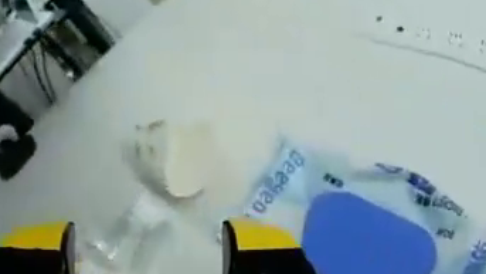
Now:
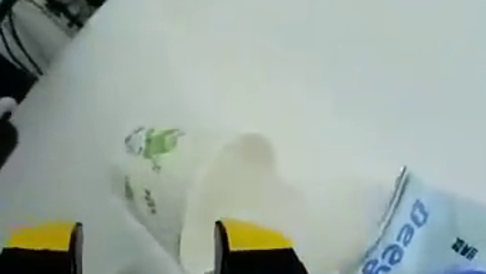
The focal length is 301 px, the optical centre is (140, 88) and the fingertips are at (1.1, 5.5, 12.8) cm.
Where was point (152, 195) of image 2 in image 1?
[152, 147]
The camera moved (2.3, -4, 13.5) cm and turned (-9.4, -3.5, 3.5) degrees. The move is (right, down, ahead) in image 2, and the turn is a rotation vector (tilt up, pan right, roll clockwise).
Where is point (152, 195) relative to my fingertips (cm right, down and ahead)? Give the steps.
Same point in image 1: (152, 147)
Lens distortion: small
With the camera's turn undone = (152, 147) rotated by (9.4, 3.5, -3.5) degrees = (172, 96)
Shift in y = 96 - 195 = -99 px
Pixels from centre = 96 - 88 = 8 px
Depth = (focal length × move down - pixels from centre × move ahead) / shift = (301 × (-4) - 8 × 13.5) / (-99) = (-1204 - 108) / (-99) = -1312 / (-99) = 13.3 cm
Right of the camera ≈ 0.5 cm
Down from the camera ≈ 4.9 cm
Offset = (right, down, depth) - fingertips = (0.5, 4.9, 13.3) - (1.1, 5.5, 12.8) = (-0.6, -0.6, 0.5) cm
Between the fingers? yes
